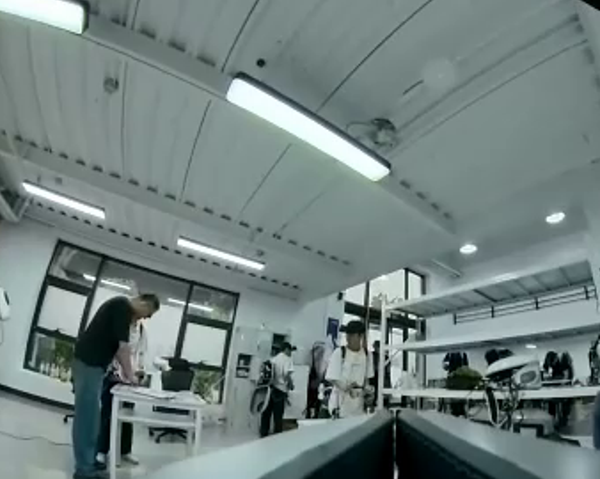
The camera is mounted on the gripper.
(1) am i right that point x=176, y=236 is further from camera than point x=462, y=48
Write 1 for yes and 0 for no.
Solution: 1
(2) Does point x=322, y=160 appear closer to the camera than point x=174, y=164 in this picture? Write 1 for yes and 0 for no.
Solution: 1
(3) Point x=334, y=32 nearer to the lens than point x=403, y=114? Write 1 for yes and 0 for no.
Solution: 1
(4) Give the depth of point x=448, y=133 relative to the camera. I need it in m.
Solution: 1.83m.
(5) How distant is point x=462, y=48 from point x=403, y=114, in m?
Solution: 0.63m.
